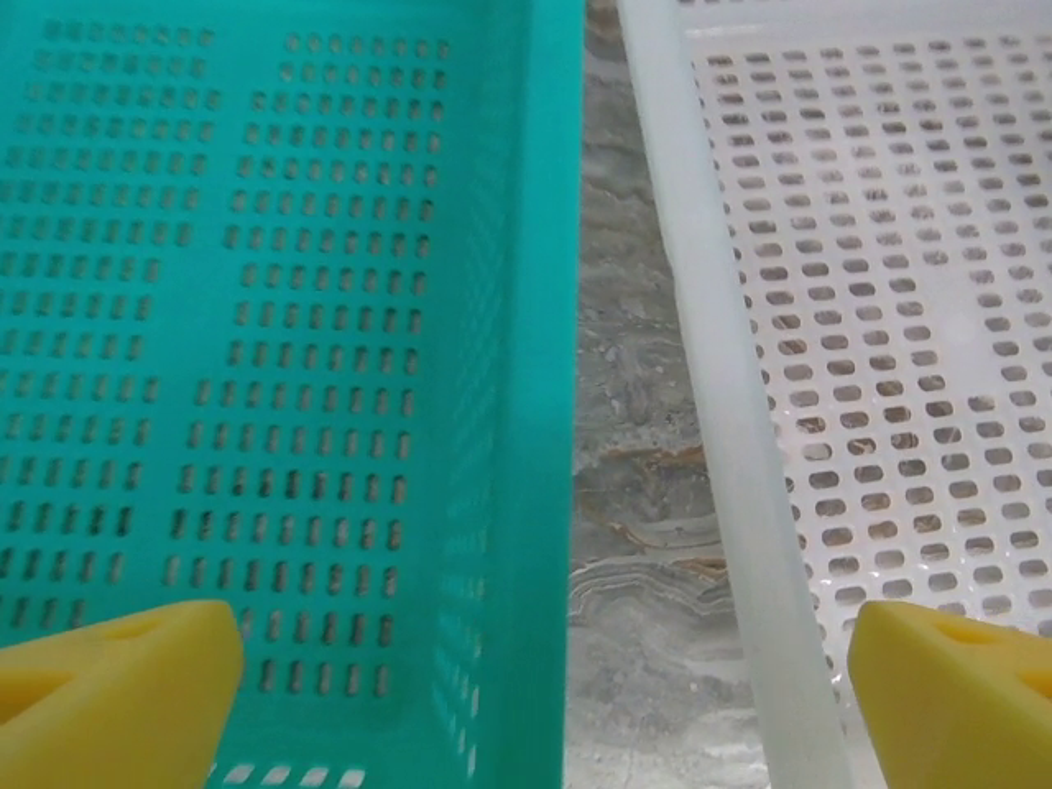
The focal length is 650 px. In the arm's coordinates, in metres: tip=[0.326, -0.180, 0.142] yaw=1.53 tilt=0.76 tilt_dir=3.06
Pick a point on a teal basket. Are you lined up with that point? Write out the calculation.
Teal basket: at (290, 217)
Where the gripper would land if it went straight down: (539, 631)
Error right in the image ≈ -0.090 m
Error up in the image ≈ 0.141 m
Image right, in the arm's axes = (cos(yaw), sin(yaw)) = (cos(1.53), sin(1.53)) = (0.041, 0.999)
Image up, in the arm's axes = (-sin(yaw), cos(yaw)) = (-0.999, 0.041)
Move = error right × image right + error up × image up = -0.090 × (0.041, 0.999) + 0.141 × (-0.999, 0.041) = (-0.145, -0.084) m
Goal = tip + move = (0.326, -0.180) + (-0.145, -0.084) = (0.181, -0.264) m
Distance to move = √((-0.145)² + (-0.084)²) = 0.168 m
Lined up (within 0.02 m)? 0.168 ≥ 0.02, so no
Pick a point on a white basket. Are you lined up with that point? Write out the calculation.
White basket: at (860, 155)
Where the gripper would land if it went straight down: (539, 631)
Error right in the image ≈ 0.130 m
Error up in the image ≈ 0.172 m
Image right, in the arm's axes = (cos(yaw), sin(yaw)) = (cos(1.53), sin(1.53)) = (0.041, 0.999)
Image up, in the arm's axes = (-sin(yaw), cos(yaw)) = (-0.999, 0.041)
Move = error right × image right + error up × image up = 0.130 × (0.041, 0.999) + 0.172 × (-0.999, 0.041) = (-0.166, 0.137) m
Goal = tip + move = (0.326, -0.180) + (-0.166, 0.137) = (0.160, -0.043) m
Distance to move = √((-0.166)² + 0.137²) = 0.215 m
Lined up (within 0.02 m)? 0.215 ≥ 0.02, so no
